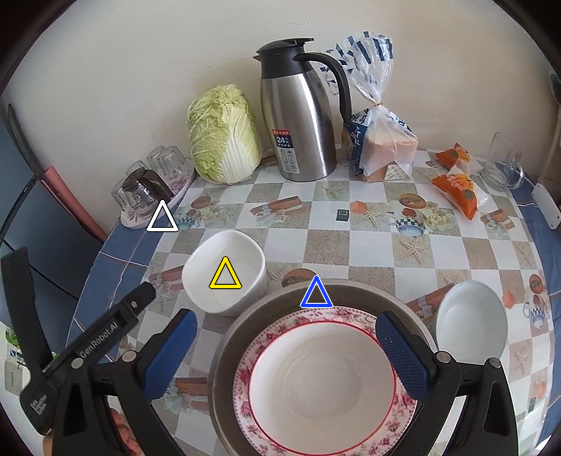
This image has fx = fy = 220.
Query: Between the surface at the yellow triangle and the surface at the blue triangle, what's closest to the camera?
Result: The surface at the blue triangle, it seems.
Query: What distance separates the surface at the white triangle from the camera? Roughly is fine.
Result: Looks like 0.46 m.
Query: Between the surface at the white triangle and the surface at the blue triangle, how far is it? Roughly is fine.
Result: It's about 0.43 m.
